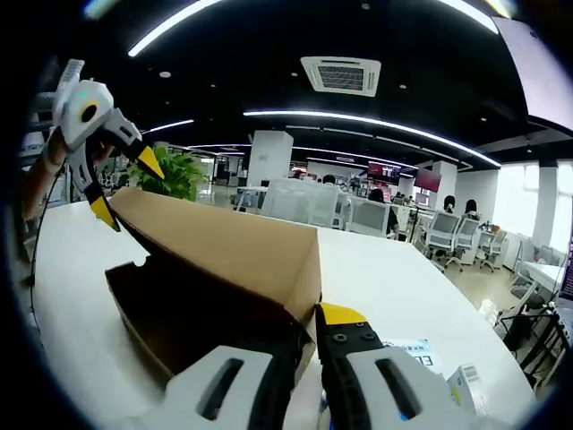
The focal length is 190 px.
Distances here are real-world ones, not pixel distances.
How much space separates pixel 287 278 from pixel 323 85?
119.54 inches

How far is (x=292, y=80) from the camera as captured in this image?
2.400 metres

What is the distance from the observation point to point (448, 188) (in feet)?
14.580

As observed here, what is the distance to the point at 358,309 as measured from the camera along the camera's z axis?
35.2cm

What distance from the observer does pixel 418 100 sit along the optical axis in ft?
7.034

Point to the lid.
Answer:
(224, 246)

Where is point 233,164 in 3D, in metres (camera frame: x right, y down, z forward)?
(-1.970, -1.615, 5.160)

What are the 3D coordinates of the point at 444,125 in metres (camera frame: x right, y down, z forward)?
(2.832, -1.832, 2.548)

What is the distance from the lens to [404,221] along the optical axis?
3.930m

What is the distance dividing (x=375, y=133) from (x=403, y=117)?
149.4 cm

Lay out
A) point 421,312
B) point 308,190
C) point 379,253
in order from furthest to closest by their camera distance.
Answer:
point 308,190 → point 379,253 → point 421,312

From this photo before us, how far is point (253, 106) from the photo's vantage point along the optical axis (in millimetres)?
3507

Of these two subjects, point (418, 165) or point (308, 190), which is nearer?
point (308, 190)

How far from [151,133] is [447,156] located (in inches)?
362.17

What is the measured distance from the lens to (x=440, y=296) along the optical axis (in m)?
0.395

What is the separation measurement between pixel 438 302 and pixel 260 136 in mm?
5493

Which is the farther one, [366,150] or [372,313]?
[366,150]

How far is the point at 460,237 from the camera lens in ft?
7.396
